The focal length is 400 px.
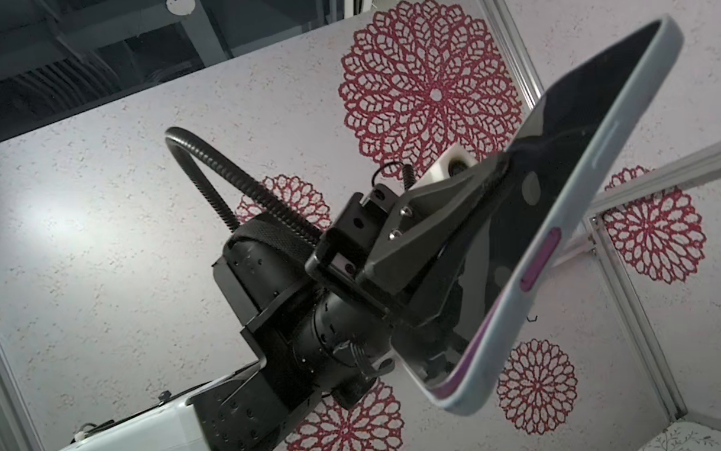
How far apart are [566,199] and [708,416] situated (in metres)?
0.829

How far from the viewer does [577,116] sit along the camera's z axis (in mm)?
141

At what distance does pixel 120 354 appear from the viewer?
0.709 meters

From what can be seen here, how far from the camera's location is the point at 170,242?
2.437ft

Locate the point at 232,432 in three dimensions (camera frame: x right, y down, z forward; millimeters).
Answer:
(-89, 139, 289)

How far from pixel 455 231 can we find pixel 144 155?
0.719 meters

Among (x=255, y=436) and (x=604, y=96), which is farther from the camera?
(x=255, y=436)

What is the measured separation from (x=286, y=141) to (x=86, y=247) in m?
0.368

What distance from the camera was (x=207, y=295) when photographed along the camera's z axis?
2.393 ft

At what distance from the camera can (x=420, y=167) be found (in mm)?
780

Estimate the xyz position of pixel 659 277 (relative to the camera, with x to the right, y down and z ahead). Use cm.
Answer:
(54.7, 8.8, 64.6)

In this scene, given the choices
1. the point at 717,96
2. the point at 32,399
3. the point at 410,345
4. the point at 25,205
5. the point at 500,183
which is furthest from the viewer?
the point at 25,205

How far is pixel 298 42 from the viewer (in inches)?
32.16

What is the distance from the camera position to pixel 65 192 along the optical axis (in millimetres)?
755

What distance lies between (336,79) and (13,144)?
1.788 feet

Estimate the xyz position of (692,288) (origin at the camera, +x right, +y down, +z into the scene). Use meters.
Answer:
(0.560, 0.098, 0.584)

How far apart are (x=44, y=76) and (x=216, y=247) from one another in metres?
2.575

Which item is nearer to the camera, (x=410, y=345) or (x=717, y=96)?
(x=410, y=345)

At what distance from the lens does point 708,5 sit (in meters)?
0.442

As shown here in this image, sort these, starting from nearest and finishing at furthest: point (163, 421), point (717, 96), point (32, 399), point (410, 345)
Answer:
point (410, 345), point (163, 421), point (717, 96), point (32, 399)

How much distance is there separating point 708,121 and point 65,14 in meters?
2.989

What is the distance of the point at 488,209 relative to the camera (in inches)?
7.15

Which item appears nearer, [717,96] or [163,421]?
[163,421]
